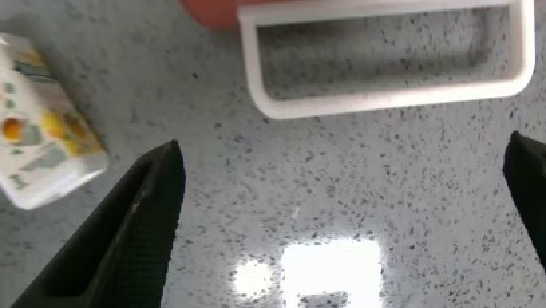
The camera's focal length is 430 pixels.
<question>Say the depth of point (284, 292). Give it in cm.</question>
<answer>Around 27.0 cm.</answer>
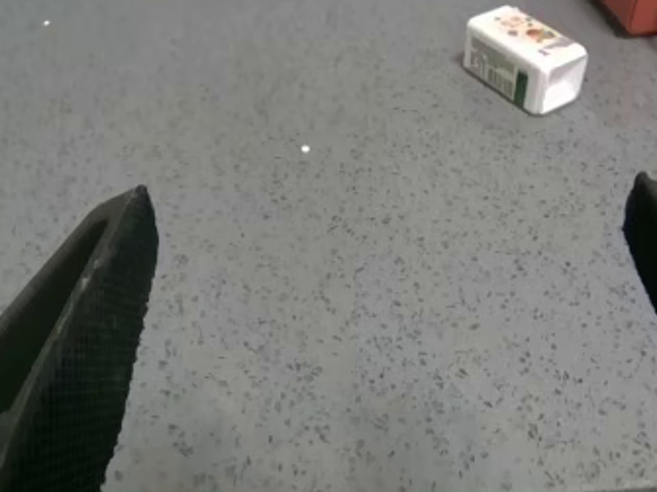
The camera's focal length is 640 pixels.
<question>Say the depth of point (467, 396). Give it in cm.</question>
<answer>Around 28.6 cm.</answer>
